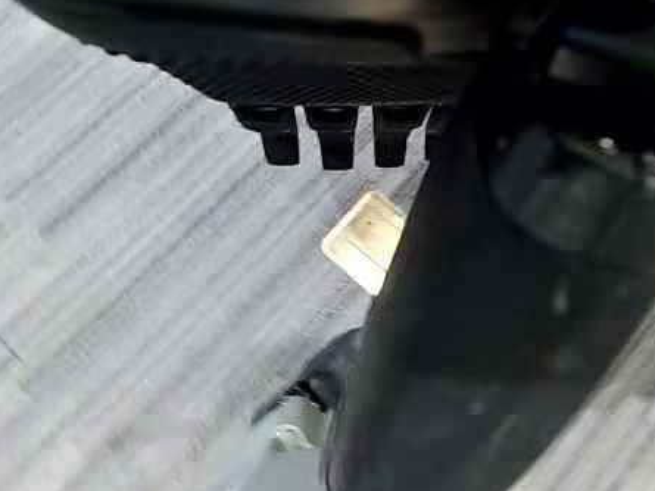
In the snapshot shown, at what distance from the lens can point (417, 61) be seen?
0.192 feet

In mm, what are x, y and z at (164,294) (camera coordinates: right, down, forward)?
(-208, 62, 600)

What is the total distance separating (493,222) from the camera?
0.169ft

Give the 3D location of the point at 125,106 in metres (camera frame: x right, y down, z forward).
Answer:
(-0.281, -0.196, 0.644)

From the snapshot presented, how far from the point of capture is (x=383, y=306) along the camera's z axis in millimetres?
74

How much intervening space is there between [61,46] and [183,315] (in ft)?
1.42

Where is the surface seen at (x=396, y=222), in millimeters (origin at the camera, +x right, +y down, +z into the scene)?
(96, -32, 606)

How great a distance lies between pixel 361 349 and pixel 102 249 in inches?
23.85

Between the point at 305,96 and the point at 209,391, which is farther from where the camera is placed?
the point at 209,391

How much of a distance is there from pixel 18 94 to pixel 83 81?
0.09 metres

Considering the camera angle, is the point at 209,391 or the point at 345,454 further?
the point at 209,391

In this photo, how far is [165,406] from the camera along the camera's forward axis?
0.58 m

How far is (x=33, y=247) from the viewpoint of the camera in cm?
61.6

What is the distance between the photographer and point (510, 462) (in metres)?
0.07

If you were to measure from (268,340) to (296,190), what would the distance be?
20.3 cm

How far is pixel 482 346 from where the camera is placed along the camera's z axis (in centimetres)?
5.9

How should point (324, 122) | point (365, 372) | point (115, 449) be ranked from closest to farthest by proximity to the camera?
point (365, 372) < point (324, 122) < point (115, 449)

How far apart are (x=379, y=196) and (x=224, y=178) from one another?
21.4cm

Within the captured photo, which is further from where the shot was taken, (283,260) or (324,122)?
(283,260)

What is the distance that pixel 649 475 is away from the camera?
21.54 inches

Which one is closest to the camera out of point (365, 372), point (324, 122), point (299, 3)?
point (299, 3)

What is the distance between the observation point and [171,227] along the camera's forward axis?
0.61m

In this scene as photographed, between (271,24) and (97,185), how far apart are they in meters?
0.65
